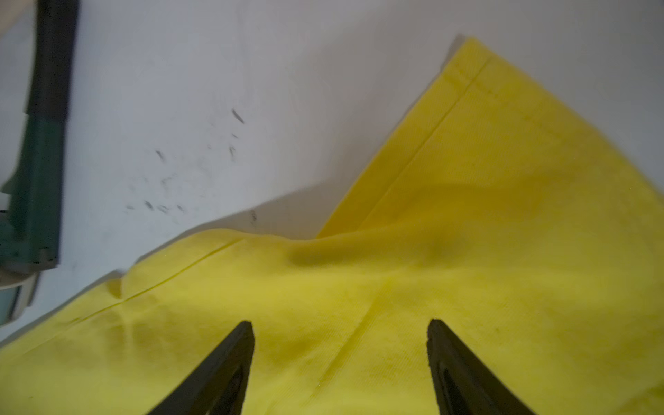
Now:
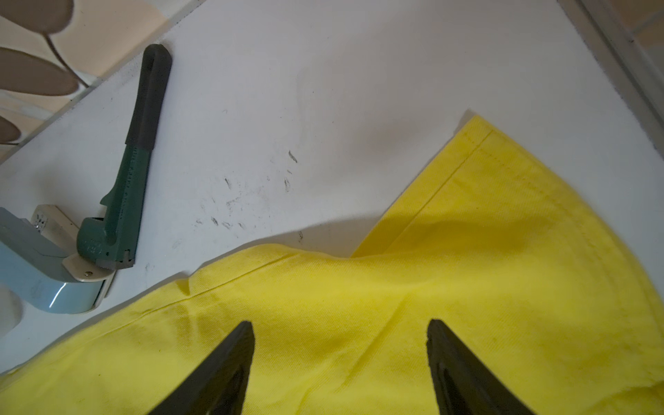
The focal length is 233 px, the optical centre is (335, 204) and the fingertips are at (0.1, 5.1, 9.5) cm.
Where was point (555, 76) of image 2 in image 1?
out of view
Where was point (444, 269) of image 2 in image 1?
[432, 246]
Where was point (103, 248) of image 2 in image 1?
[11, 247]
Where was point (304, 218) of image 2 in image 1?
[256, 193]
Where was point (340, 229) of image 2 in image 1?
[300, 204]
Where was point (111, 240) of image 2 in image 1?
[20, 237]
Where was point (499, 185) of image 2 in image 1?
[501, 131]
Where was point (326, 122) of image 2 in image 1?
[277, 64]
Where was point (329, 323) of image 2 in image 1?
[293, 322]
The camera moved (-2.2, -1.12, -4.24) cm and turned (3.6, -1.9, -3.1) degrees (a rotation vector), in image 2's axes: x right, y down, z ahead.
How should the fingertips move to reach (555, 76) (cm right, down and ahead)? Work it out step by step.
Match in image 1: out of view, so can't triangulate
Depth ≈ 16.4 cm
Right of the camera ≈ 15.6 cm
Down from the camera ≈ -8.4 cm
Offset = (right, down, depth) - fingertips = (15.6, -8.4, 16.4) - (0.1, 5.1, 9.5) = (15.5, -13.5, 6.9) cm
Between the fingers? no
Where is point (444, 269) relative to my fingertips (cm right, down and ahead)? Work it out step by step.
Match in image 1: (432, 246)
Lens distortion: small
Without the rotation = (432, 246) rotated by (-3.6, 1.9, 3.1) degrees = (440, 268)
Parallax in x = 440 - 444 = -4 px, too small to triangulate
Depth ≈ 16.9 cm
Right of the camera ≈ 7.9 cm
Down from the camera ≈ 4.4 cm
Offset = (right, down, depth) - fingertips = (7.9, 4.4, 16.9) - (0.1, 5.1, 9.5) = (7.8, -0.7, 7.4) cm
Between the fingers? no
